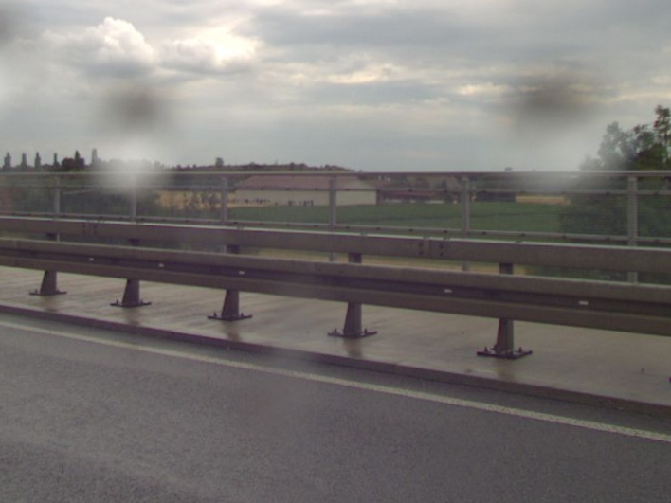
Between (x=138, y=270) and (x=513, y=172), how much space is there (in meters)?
4.20

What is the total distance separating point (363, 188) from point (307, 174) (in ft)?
2.68

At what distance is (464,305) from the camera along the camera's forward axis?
709 cm

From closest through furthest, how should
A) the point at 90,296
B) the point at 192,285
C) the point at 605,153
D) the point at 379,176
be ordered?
1. the point at 192,285
2. the point at 90,296
3. the point at 379,176
4. the point at 605,153

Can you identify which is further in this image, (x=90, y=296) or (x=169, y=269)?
(x=90, y=296)

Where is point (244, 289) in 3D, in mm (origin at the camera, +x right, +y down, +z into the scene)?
(-796, 321, 8210)

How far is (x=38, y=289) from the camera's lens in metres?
10.7

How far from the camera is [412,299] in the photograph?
7.26 meters

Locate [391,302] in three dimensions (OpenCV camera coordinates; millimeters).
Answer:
(411, 370, 7425)

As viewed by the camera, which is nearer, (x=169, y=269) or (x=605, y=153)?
(x=169, y=269)

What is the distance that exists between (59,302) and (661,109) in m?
32.7

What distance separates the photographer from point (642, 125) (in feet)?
126

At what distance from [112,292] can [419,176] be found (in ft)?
12.3

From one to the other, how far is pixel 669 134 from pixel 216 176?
3010 cm

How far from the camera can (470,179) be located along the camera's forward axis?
10.8 meters

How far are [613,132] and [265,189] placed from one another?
2748 cm

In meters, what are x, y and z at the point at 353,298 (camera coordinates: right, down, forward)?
(0.12, 0.35, 7.60)

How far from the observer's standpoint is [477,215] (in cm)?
1087

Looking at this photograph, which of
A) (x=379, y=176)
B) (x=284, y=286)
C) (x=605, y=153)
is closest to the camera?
(x=284, y=286)

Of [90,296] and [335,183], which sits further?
[335,183]

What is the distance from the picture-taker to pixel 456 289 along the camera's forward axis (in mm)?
6998

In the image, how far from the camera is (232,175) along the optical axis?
1271 cm

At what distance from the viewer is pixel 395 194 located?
1135 cm
